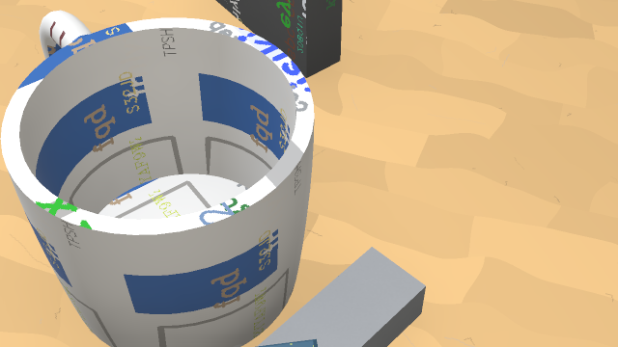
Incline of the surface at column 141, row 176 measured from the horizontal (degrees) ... 83
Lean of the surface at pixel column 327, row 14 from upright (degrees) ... 0
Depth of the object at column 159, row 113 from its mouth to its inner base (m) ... 0.058
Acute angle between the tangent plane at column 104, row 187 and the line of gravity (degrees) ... 6
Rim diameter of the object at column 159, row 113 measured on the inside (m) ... 0.071
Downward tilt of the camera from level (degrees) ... 48
